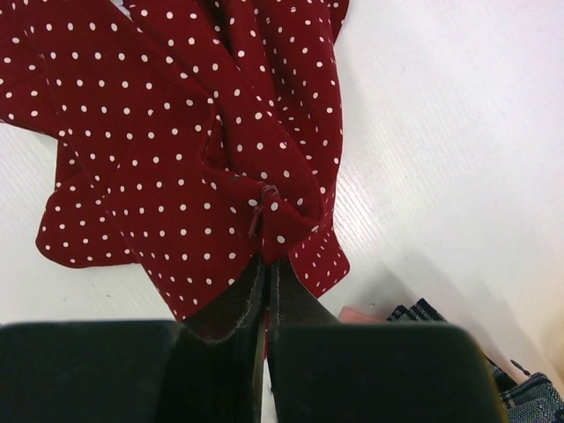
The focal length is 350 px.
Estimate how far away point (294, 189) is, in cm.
17.5
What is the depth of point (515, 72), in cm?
24.6
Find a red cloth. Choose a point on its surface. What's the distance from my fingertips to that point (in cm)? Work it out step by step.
Where the fingertips would meet: pixel (271, 259), depth ≈ 14.9 cm
Red cloth: pixel (190, 112), depth ≈ 19.3 cm
Ahead = object depth - fingertip depth = 19.3 - 14.9 = 4.4 cm
Right of the fingertips ≈ -4.6 cm
Down from the fingertips ≈ -7.6 cm
Straight-line distance = sqrt(ahead^2 + right^2 + down^2) = sqrt(4.4^2 + (-4.6)^2 + (-7.6)^2) = 9.9 cm
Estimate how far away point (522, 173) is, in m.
0.260
